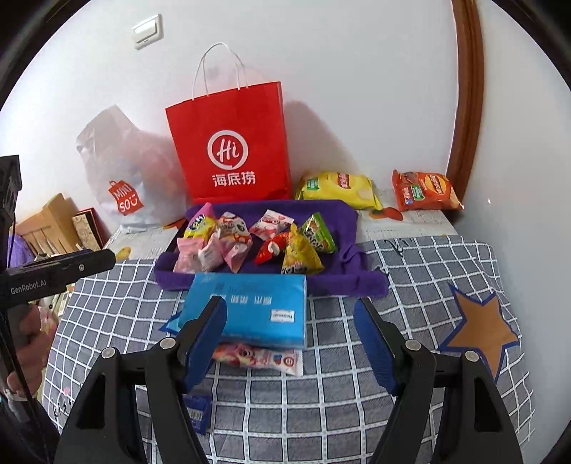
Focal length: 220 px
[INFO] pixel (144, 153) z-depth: 0.374 m
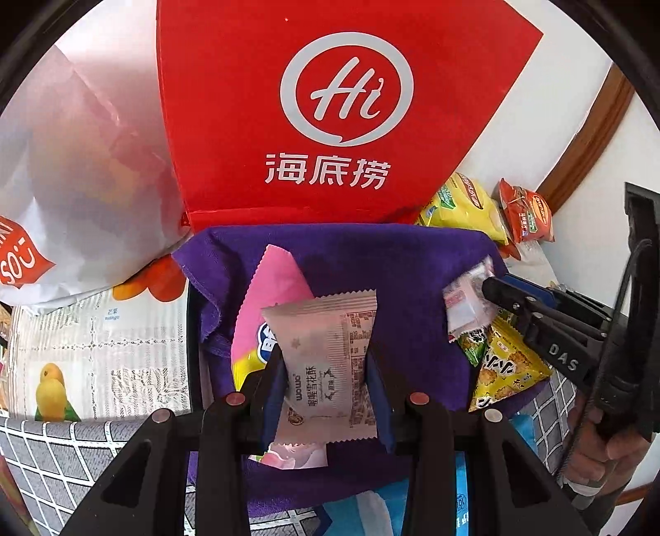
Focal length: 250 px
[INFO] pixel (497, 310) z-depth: 0.178 m
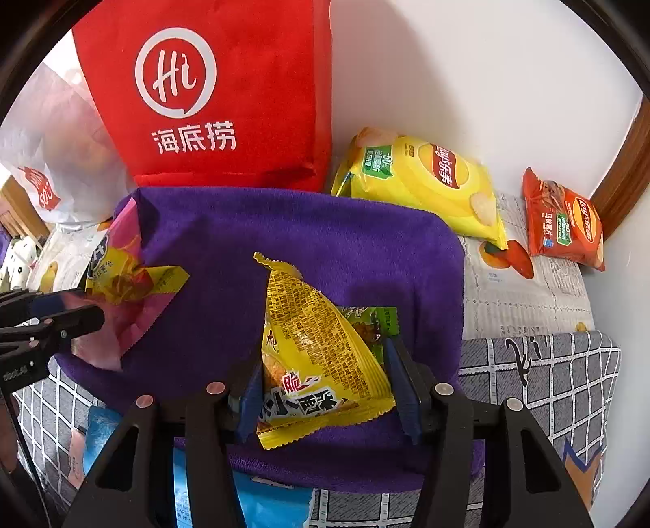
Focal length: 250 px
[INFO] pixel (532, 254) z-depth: 0.228 m
